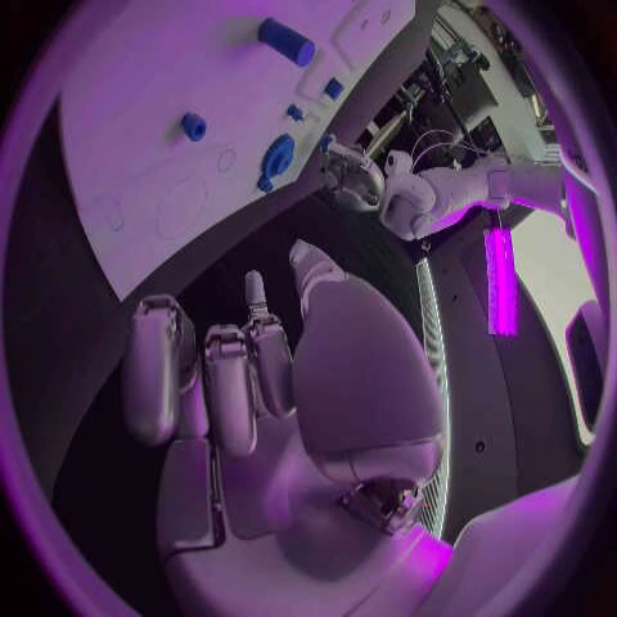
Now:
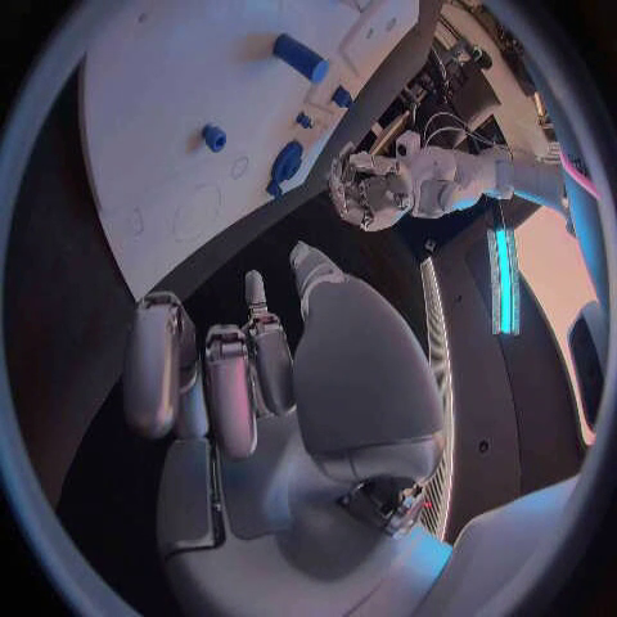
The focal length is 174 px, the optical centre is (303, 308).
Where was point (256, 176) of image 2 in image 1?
[245, 171]
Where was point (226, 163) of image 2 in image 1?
[212, 156]
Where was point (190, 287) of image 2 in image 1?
[180, 285]
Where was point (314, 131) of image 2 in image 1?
[306, 125]
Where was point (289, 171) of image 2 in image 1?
[280, 166]
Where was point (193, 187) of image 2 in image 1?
[176, 180]
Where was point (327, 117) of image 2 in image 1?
[320, 111]
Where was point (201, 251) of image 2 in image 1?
[188, 248]
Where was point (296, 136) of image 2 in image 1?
[287, 130]
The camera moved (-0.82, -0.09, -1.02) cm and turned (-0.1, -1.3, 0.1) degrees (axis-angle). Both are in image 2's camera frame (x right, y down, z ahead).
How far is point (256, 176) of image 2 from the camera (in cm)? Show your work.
Same point in image 1: (245, 171)
Lens distortion: too large to triangulate
Depth: about 20.4 cm
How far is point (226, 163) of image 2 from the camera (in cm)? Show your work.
Same point in image 1: (212, 156)
Lens distortion: too large to triangulate
Depth: about 13.9 cm
